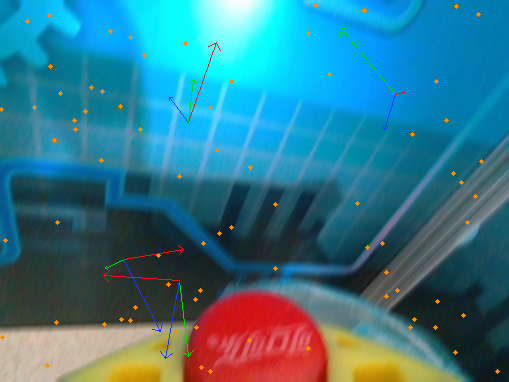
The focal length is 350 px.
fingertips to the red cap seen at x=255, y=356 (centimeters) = 2.0
